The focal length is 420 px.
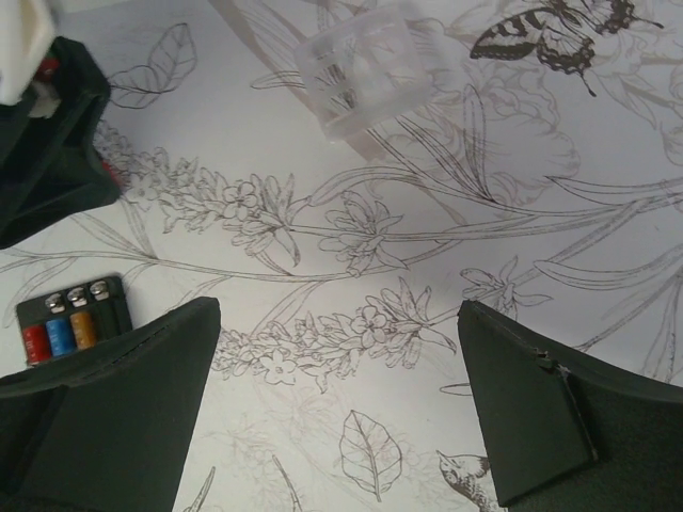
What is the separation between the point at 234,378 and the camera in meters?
0.24

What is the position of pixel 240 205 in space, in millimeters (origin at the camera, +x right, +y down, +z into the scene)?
(-59, -30, 238)

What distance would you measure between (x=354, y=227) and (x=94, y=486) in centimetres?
17.1

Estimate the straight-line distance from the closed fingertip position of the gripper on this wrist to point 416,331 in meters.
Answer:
0.09

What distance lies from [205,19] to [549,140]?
0.20 metres

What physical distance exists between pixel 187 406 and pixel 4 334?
218mm

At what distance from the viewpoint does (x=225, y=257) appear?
239 mm

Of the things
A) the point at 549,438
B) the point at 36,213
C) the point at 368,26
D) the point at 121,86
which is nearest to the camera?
the point at 549,438

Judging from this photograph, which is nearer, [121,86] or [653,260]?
[653,260]

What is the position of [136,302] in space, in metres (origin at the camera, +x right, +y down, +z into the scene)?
(-0.124, 0.026, 0.247)

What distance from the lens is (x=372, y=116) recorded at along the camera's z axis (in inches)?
8.95

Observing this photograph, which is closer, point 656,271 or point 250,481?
point 656,271

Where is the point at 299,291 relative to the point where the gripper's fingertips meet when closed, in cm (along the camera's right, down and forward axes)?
(-2.0, 0.1, 8.4)

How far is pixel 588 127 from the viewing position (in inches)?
8.35

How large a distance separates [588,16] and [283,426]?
271 mm

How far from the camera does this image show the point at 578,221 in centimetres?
21.3

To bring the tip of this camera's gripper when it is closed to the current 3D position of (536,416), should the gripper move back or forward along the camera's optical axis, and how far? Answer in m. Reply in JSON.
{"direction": "back", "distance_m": 0.058}

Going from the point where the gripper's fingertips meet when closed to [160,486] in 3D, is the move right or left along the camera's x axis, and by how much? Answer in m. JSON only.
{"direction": "left", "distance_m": 0.040}

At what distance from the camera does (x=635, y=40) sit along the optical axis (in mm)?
209

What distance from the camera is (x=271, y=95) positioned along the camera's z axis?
0.24 m

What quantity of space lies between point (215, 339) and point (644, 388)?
0.12 metres

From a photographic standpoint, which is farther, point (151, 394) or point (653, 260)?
point (653, 260)

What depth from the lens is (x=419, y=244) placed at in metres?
0.22

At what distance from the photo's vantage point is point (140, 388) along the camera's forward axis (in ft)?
0.30

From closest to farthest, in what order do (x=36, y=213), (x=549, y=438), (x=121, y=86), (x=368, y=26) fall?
1. (x=549, y=438)
2. (x=36, y=213)
3. (x=368, y=26)
4. (x=121, y=86)

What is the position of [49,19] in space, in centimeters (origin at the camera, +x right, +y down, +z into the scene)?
(-9.6, -7.7, 13.5)

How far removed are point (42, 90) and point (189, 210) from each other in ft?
0.37
